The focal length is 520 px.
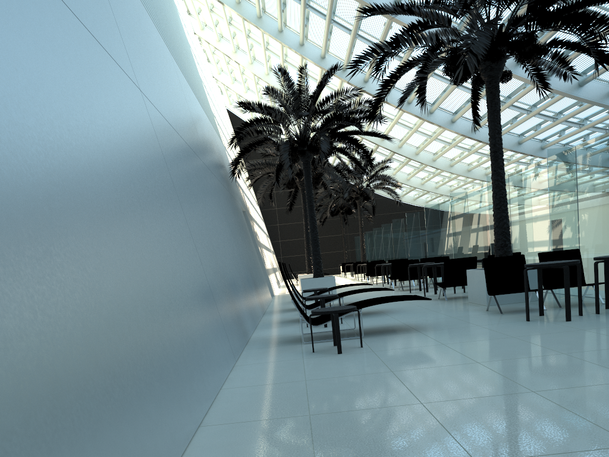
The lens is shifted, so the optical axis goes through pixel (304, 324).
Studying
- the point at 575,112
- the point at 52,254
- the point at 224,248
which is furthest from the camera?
the point at 575,112

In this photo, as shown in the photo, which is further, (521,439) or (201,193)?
(201,193)

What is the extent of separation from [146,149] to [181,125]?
371cm

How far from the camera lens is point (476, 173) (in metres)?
27.0

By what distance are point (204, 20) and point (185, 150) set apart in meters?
21.6

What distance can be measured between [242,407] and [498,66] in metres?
8.39

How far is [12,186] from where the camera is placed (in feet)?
7.10

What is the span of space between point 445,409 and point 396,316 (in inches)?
226

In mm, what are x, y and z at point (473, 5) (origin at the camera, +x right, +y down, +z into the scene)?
(2805, -5292, 8596)

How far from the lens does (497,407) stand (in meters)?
3.51

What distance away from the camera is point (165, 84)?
323 inches

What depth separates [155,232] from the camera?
436cm

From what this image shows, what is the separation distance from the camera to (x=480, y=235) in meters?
14.0

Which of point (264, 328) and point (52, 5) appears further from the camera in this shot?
point (264, 328)

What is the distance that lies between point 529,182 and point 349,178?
17243 mm

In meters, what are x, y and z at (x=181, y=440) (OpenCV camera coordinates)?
(-0.77, 0.72, 3.24)

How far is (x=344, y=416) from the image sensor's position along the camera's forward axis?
3640 mm

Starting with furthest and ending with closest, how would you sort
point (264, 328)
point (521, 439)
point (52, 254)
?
1. point (264, 328)
2. point (521, 439)
3. point (52, 254)

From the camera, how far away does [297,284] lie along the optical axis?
92.8 feet

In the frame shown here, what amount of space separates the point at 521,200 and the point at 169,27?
928 cm

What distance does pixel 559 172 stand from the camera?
9129mm

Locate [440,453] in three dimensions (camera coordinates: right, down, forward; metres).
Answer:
(0.74, 0.69, 2.81)
